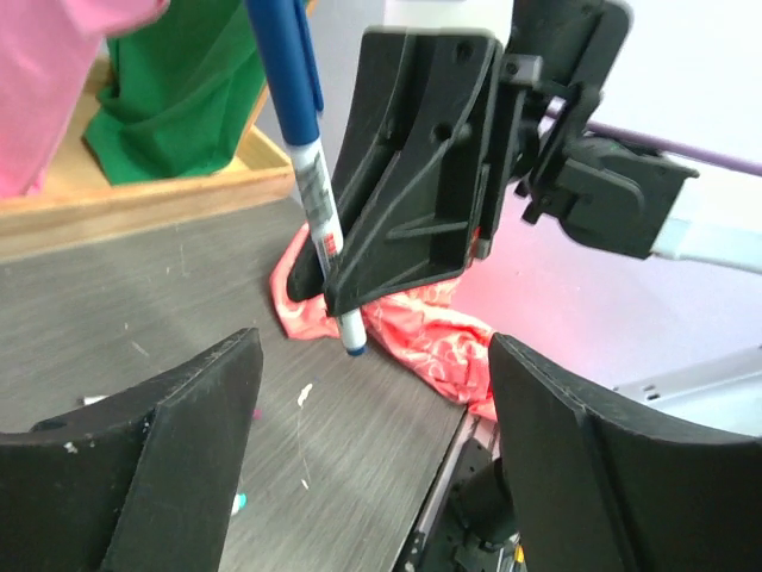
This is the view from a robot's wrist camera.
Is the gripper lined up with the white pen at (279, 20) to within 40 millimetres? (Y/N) N.
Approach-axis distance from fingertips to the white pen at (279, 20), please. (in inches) 1.5 inches forward.
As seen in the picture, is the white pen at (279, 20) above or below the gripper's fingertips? Above.
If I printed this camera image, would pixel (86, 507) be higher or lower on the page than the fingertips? Lower.
